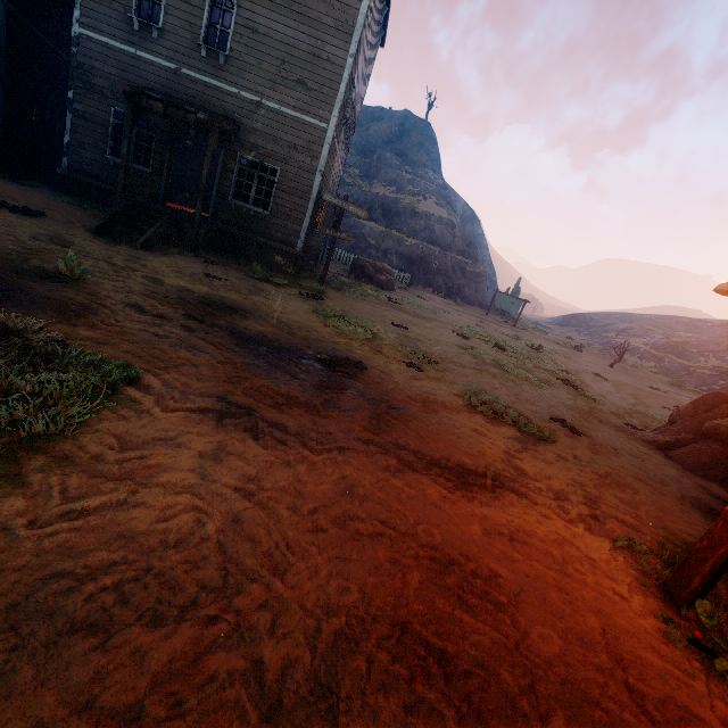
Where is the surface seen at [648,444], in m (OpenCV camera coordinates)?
(6.33, 1.78, 8.09)

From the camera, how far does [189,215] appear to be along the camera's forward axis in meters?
11.9

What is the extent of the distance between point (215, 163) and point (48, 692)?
22201mm

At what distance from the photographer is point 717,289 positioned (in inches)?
84.0

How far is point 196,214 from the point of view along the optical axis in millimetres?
10789

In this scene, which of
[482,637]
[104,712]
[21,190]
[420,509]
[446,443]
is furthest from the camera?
[21,190]

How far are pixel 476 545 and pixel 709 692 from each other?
63.6 inches

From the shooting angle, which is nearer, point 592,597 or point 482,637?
point 482,637

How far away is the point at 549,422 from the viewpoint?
718cm

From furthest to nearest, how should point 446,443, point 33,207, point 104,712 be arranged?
point 33,207 → point 446,443 → point 104,712

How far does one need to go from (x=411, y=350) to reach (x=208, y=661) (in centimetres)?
728

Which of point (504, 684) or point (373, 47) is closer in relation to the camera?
point (504, 684)

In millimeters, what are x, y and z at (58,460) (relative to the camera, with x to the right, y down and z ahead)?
(-2014, 634, 2400)

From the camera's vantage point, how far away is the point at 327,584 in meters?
2.23

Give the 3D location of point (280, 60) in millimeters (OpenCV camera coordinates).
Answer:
(-2575, -9337, 11211)

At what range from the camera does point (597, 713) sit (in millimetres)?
2010

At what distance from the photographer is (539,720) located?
6.22ft

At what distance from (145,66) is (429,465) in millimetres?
14557

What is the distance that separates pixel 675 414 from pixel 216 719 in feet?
36.0

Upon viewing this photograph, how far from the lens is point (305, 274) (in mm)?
14477

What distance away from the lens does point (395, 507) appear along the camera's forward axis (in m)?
3.12

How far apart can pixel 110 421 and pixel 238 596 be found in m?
1.86

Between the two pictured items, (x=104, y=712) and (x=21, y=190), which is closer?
(x=104, y=712)
